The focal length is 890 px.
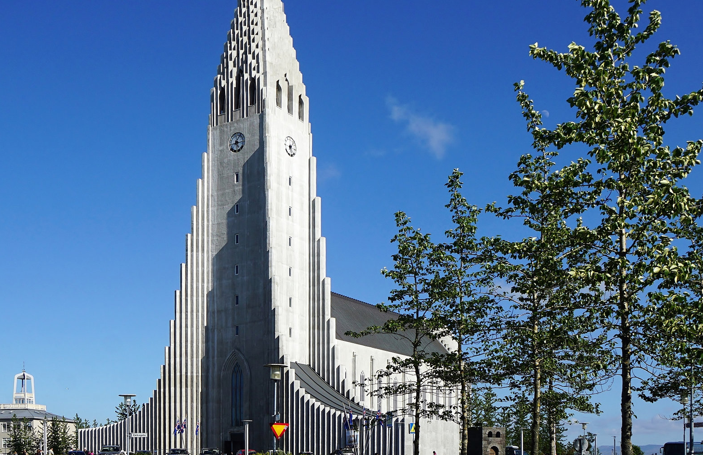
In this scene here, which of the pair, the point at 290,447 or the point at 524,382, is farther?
the point at 290,447

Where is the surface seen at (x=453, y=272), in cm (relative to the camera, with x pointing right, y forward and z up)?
(413, 3610, -180)

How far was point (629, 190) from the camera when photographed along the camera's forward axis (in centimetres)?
2027

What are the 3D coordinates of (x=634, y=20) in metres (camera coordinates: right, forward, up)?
(6.72, 21.06, 4.92)

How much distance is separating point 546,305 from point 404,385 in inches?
612

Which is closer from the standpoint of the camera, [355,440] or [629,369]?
[629,369]

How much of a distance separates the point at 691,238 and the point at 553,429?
83.9ft

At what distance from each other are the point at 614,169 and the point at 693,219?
2.23 m

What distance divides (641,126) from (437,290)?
16426 mm

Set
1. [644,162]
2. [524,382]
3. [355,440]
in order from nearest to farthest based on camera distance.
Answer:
[644,162], [524,382], [355,440]

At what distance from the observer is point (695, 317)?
1864cm

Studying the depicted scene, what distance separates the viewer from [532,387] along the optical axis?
107 feet

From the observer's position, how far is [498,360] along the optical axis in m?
31.0

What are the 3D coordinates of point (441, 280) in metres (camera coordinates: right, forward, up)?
(3.61, 35.83, -2.12)

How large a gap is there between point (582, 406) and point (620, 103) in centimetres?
1738

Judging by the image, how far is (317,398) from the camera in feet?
262

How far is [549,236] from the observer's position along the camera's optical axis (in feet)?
72.4

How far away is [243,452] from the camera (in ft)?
248

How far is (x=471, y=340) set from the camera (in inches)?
1340

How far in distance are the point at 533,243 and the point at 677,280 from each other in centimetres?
519

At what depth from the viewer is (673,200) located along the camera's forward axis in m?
19.4

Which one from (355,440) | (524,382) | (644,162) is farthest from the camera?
(355,440)
